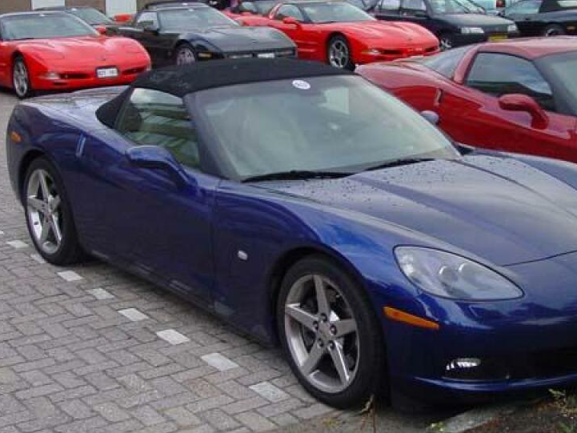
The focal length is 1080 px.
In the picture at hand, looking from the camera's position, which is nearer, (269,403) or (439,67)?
(269,403)

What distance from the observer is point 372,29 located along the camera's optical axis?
19.1 m

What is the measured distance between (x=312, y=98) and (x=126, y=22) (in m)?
16.0

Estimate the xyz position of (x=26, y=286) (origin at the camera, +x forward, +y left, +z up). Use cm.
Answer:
(692, 165, -44)

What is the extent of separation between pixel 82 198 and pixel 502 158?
265 cm

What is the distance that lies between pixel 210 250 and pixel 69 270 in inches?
80.2

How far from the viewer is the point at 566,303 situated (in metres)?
4.43

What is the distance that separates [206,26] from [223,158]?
14.4 meters

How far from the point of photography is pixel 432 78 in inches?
353

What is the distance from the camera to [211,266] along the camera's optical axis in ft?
18.1

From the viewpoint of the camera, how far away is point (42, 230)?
24.5 ft

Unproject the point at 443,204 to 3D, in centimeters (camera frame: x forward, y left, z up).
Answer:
(497, -72, 6)

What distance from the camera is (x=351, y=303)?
4.62m

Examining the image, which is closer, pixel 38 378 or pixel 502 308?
pixel 502 308

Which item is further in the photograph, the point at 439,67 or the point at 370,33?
the point at 370,33

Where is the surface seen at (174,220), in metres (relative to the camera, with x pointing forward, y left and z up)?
(5.78, 0.60, -0.02)

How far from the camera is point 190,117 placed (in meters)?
5.89

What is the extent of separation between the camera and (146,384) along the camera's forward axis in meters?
5.23

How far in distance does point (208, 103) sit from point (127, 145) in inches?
29.1

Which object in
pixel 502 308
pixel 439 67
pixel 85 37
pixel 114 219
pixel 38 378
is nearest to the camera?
pixel 502 308

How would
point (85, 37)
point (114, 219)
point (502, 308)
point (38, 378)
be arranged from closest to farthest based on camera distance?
1. point (502, 308)
2. point (38, 378)
3. point (114, 219)
4. point (85, 37)

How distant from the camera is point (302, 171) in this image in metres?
5.50

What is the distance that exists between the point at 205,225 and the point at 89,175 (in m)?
1.45
